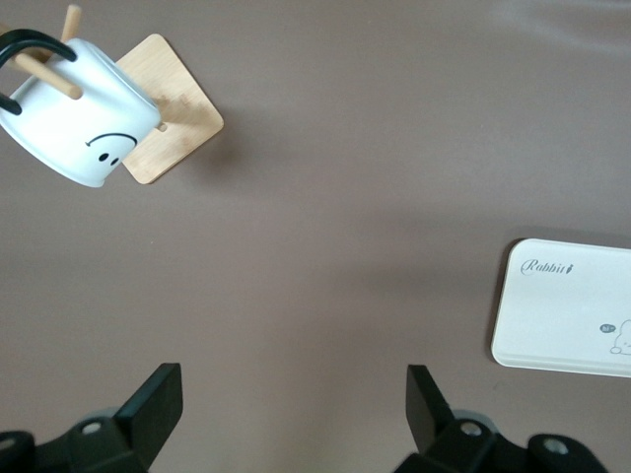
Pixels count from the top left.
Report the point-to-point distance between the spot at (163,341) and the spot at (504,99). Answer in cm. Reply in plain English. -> The spot at (163,341) and the spot at (504,99) sit about 66.3cm from each other.
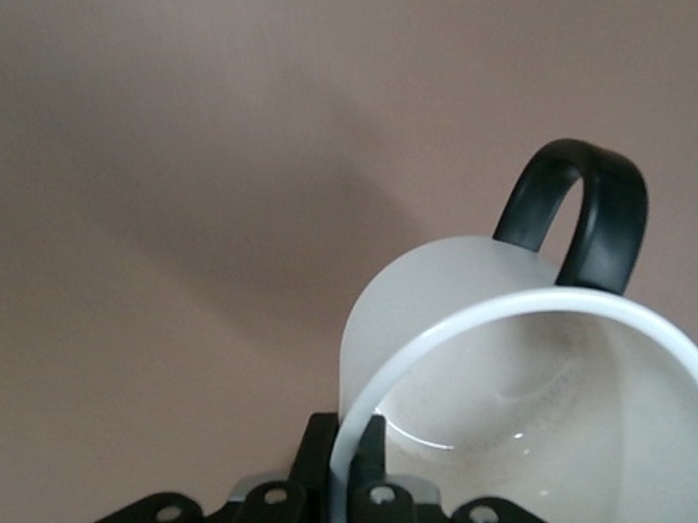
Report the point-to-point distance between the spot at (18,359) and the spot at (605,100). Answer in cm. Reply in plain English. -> The spot at (18,359) and the spot at (605,100) sit about 35.1cm from each other.
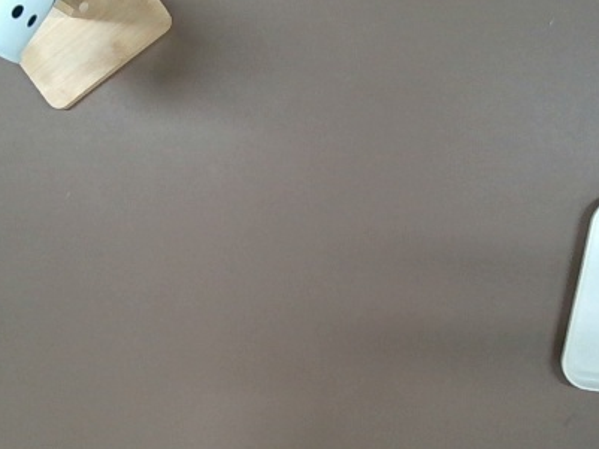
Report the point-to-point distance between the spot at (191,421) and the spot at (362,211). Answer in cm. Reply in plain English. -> The spot at (191,421) and the spot at (362,211) sit about 31.3cm from each other.
